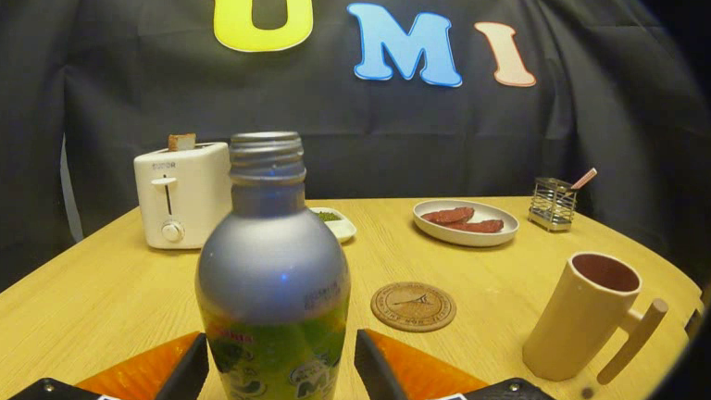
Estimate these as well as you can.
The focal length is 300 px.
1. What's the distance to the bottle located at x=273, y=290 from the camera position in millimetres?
90
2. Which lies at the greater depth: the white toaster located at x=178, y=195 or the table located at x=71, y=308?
white toaster
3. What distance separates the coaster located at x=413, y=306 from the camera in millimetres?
285
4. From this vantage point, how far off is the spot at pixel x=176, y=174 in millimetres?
355
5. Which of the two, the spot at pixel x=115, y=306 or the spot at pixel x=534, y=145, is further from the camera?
spot at pixel x=534, y=145
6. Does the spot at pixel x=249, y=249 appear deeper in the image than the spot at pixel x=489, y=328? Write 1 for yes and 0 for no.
0
